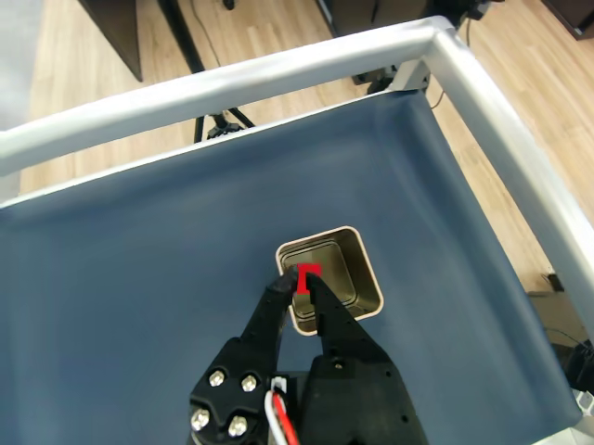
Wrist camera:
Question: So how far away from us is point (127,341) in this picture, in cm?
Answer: 23.5

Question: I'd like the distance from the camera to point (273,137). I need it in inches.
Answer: 11.1

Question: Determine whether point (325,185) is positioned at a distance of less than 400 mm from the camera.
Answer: yes

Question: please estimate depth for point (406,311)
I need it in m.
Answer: 0.246

